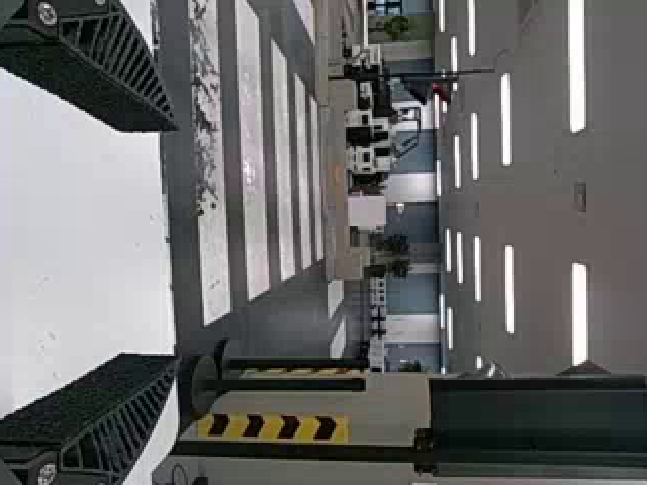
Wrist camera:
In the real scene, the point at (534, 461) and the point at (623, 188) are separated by 99.4 in, point to point.
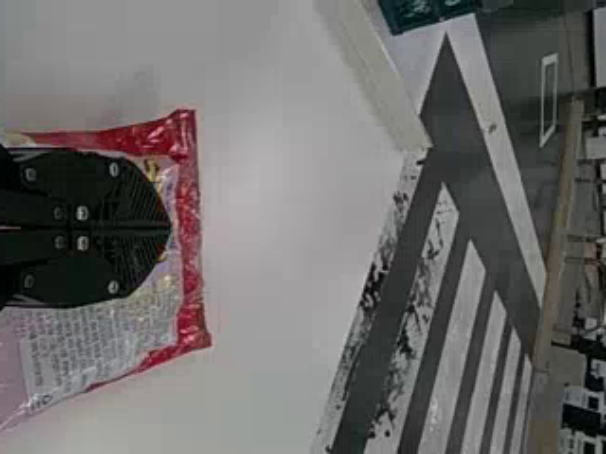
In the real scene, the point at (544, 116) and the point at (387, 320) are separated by 179.0 in, point to point.
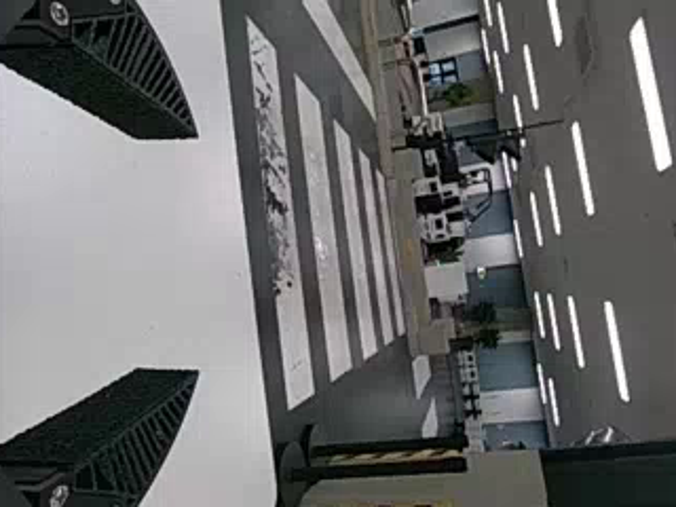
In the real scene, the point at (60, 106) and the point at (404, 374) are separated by 226.0 in, point to point.
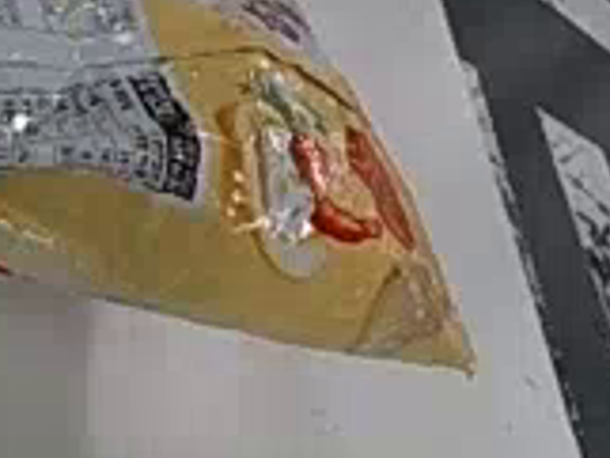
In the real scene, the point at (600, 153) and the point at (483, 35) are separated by 25.1 in, point to point.
